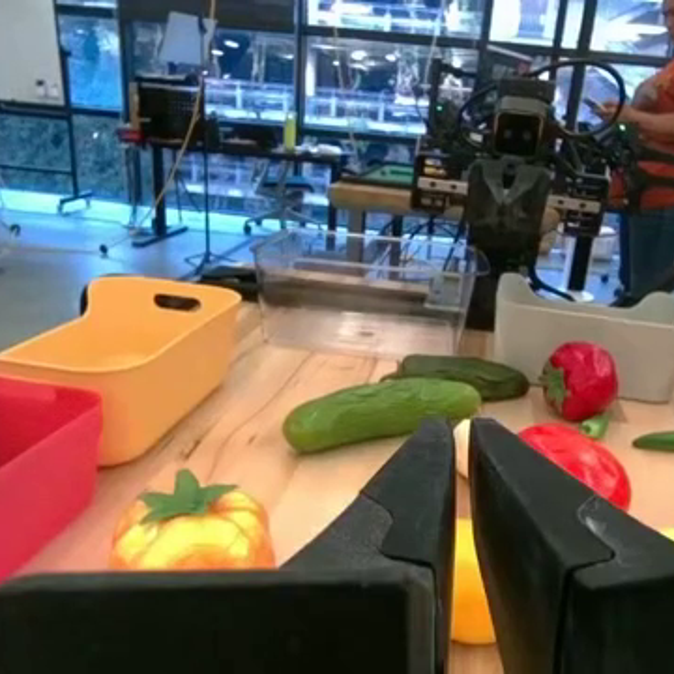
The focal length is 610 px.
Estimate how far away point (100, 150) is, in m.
4.35
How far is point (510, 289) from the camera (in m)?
0.68
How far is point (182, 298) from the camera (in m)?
0.56
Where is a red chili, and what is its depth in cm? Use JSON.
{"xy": [579, 455], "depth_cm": 35.9}
